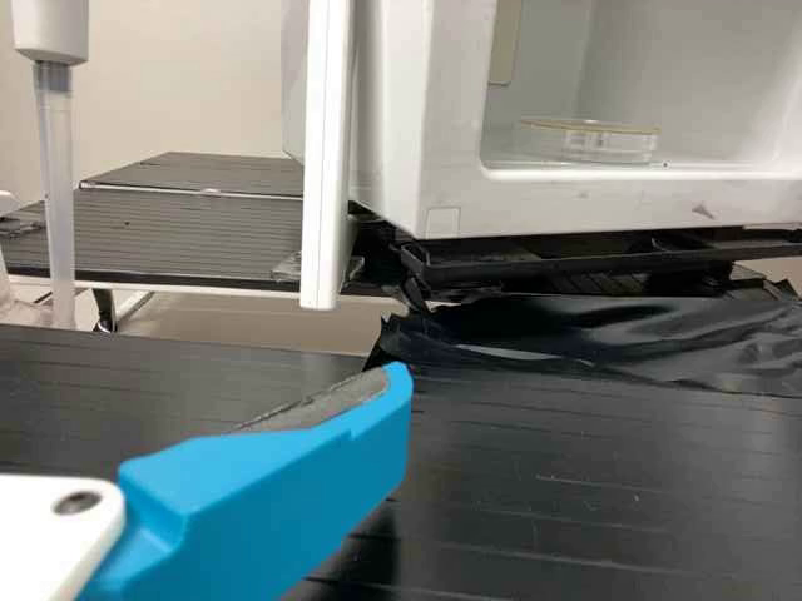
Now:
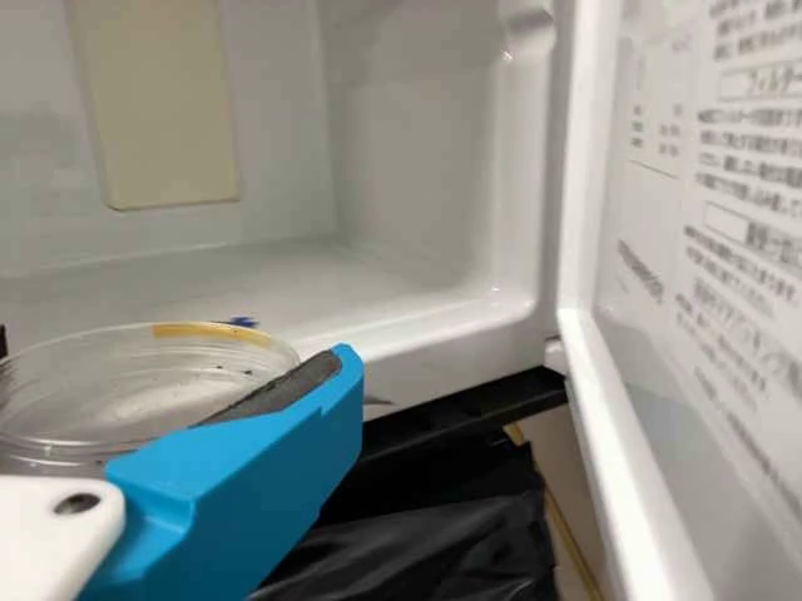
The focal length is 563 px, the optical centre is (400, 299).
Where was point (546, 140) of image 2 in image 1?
out of view
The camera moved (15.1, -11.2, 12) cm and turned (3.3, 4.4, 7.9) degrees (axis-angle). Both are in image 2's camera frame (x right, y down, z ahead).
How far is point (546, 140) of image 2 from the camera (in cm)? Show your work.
Match in image 1: out of view, so can't triangulate
Depth ≈ 27.2 cm
